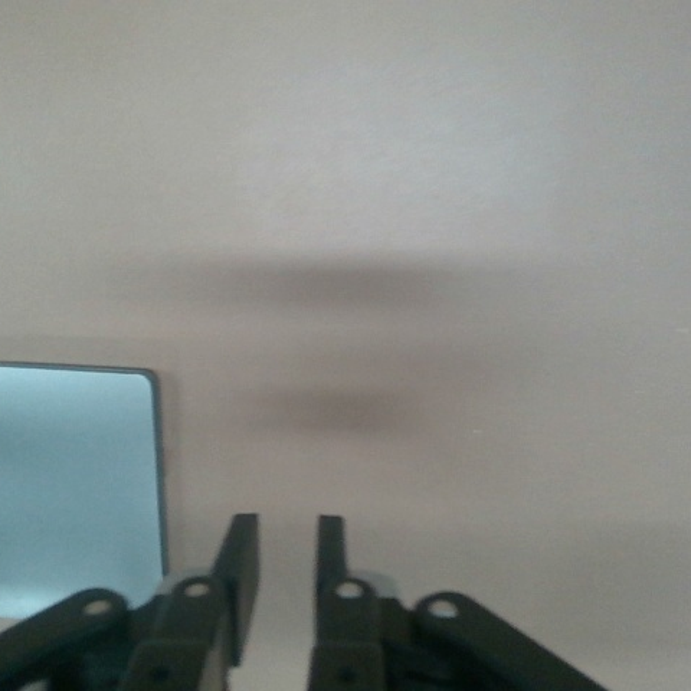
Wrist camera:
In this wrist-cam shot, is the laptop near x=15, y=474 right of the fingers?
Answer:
No.
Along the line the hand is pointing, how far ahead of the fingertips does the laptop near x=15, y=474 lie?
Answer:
0.243 meters forward.
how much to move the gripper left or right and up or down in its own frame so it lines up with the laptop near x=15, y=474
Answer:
0.219 meters left, 0.062 meters down.
